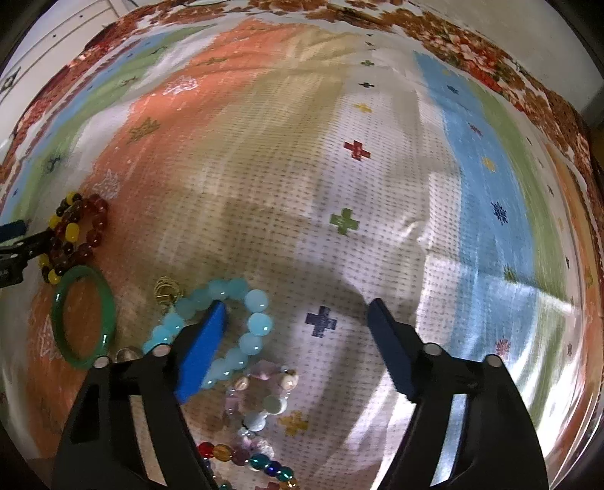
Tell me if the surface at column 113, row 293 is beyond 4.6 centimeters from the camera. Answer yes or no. Yes.
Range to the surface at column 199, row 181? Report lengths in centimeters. Estimated at 13.7 centimeters.
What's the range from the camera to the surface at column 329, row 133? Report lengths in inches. 6.1 inches or so.
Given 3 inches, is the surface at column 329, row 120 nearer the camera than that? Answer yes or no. No.
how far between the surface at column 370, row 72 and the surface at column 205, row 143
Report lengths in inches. Just about 8.0 inches.
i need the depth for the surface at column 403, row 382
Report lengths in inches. 2.7 inches.
